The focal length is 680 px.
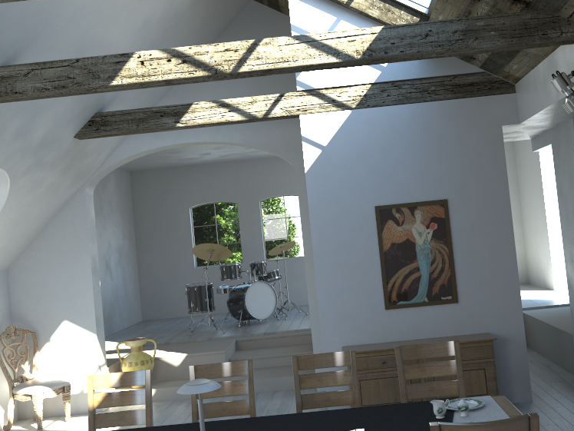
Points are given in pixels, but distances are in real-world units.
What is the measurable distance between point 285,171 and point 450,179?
6838 mm

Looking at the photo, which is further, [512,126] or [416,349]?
[512,126]

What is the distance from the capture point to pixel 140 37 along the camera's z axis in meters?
6.66

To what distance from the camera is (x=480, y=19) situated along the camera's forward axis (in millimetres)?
4874

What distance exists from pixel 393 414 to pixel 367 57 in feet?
8.21

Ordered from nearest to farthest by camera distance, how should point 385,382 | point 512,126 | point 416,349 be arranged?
point 416,349
point 385,382
point 512,126

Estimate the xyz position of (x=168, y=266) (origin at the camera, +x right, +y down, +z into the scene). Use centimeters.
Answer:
(-232, 101, 1355)

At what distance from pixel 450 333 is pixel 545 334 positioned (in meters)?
2.38

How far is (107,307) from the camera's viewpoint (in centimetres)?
1174

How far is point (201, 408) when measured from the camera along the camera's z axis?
154 inches

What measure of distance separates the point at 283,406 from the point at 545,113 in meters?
4.16

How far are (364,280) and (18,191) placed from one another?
363cm

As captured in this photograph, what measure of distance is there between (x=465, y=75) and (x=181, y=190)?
783cm

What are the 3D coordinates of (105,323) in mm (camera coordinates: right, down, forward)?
(-3014, 1799, 11565)

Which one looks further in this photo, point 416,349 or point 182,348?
point 182,348

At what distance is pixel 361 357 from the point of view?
21.3ft

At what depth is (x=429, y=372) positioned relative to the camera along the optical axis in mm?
4849

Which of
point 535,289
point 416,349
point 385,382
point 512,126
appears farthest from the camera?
point 535,289

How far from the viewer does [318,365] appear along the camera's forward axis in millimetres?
4933

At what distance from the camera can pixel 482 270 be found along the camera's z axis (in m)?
6.75

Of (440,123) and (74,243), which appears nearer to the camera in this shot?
(440,123)

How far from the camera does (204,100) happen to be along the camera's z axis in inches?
328

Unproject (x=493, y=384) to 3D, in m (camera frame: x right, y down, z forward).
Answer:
(1.95, 1.60, 6.39)
